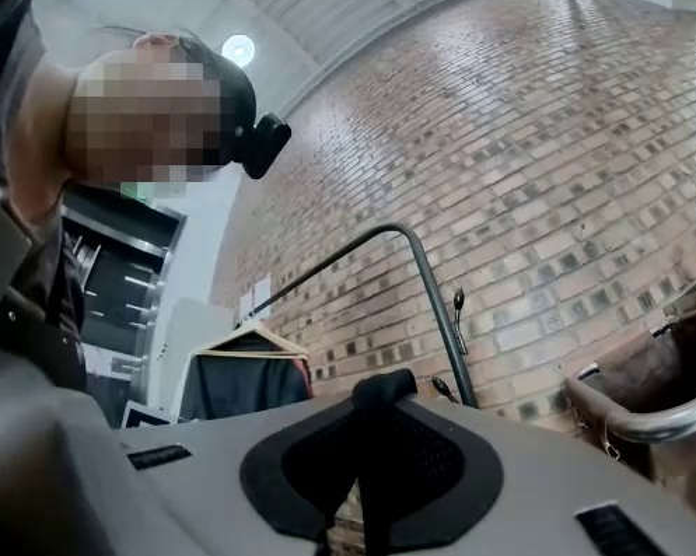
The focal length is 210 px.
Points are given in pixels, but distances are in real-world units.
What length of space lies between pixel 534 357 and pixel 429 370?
0.286 meters

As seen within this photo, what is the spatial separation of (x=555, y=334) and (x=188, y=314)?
1911 millimetres

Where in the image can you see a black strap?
(383,395)

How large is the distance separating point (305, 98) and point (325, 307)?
370.7 cm

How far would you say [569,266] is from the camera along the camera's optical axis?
370 mm

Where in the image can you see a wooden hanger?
[251, 336]

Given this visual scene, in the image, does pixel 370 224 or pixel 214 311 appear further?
pixel 214 311

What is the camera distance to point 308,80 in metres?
2.958

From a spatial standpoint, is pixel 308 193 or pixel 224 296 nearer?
pixel 308 193

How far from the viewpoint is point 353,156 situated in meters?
1.188

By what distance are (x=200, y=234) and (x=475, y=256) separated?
3125 mm

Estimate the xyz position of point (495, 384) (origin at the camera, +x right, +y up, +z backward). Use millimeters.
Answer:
(361, -275, -426)

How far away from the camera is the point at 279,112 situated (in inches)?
132.58

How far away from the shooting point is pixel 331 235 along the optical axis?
3.481 ft

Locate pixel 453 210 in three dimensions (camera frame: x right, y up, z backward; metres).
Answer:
(0.355, 0.233, -0.651)

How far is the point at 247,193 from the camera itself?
2677 millimetres

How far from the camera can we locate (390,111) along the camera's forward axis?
1123 mm

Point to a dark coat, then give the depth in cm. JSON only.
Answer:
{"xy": [242, 384], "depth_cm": 73.1}

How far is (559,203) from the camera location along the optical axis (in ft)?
1.355

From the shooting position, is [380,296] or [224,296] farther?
[224,296]
